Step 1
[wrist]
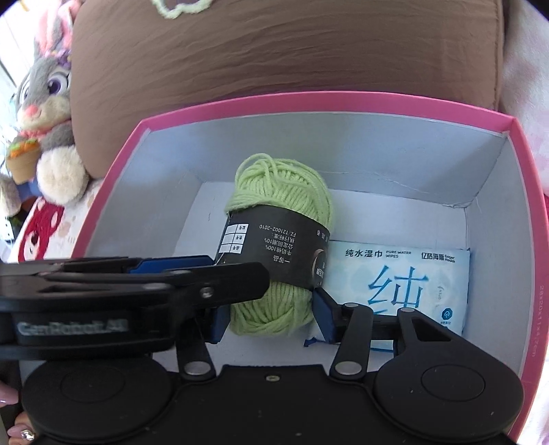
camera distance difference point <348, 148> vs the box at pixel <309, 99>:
2.9 cm
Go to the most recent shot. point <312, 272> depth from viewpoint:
14.8 cm
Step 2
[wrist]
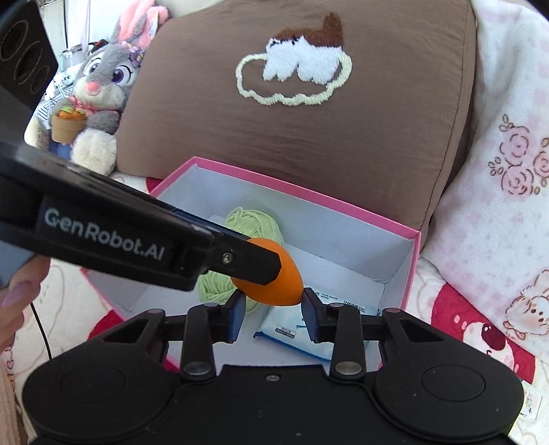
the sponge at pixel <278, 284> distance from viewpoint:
13.7 cm
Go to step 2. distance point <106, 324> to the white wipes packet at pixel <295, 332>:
25.3 cm
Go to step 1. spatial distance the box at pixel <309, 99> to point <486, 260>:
15.0 cm
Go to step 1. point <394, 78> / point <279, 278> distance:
14.3 cm
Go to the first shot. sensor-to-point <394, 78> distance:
12.4 cm
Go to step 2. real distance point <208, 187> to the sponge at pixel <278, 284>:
24.7 cm
